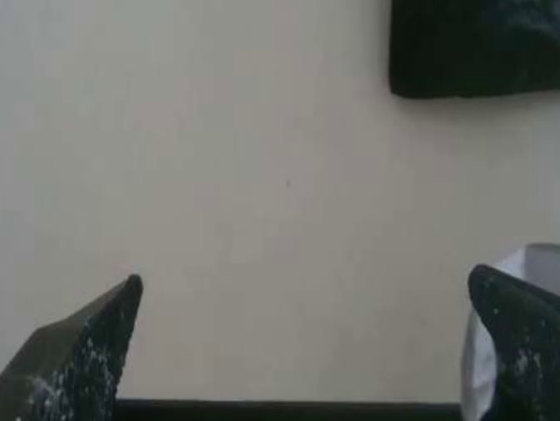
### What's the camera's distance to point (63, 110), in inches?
roughly 19.9 in

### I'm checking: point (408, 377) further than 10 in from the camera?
yep

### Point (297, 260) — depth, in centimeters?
roughly 56.4 cm

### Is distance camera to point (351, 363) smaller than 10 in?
nope

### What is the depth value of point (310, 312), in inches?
roughly 23.3 in

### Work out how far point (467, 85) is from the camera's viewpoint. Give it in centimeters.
roughly 44.9 cm

